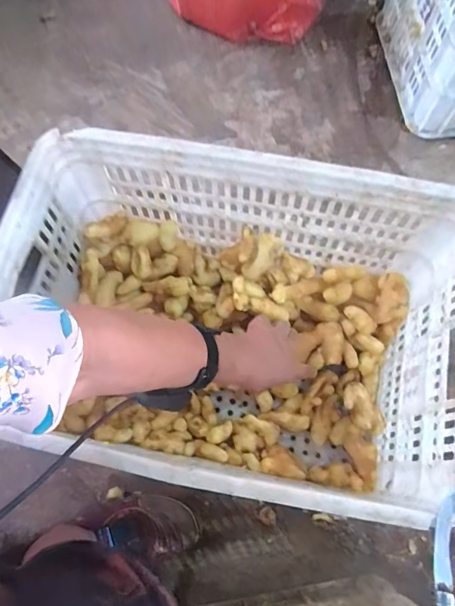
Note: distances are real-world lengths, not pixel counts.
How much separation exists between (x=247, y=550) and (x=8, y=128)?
904 mm

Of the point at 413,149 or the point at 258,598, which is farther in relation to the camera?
the point at 413,149

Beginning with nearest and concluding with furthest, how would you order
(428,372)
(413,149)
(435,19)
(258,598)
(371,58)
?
(428,372) → (258,598) → (435,19) → (413,149) → (371,58)

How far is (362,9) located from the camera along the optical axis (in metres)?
0.96

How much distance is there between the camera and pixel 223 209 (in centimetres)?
58.0

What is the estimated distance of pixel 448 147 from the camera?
82.4cm

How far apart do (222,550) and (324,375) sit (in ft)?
1.03

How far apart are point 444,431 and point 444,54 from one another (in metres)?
0.64

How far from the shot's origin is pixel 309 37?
925mm

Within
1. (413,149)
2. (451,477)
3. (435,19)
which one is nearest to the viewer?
(451,477)

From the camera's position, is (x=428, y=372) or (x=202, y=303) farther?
(x=202, y=303)

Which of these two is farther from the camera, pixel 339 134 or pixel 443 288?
pixel 339 134

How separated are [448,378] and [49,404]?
1.327 ft

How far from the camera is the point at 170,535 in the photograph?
21.03 inches

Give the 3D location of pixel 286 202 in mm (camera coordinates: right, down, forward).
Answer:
(75, -122, 524)

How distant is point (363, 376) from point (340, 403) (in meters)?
0.06

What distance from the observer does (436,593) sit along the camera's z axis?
29.6 cm

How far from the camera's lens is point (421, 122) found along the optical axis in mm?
809

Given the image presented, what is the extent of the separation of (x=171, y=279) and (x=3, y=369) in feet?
1.33

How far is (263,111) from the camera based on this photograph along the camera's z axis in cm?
87.4

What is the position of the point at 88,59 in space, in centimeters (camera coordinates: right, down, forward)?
(-29.2, -50.3, 91.4)

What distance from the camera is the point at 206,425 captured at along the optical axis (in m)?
0.60

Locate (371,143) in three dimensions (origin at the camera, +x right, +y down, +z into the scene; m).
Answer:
(0.282, -0.305, 0.826)
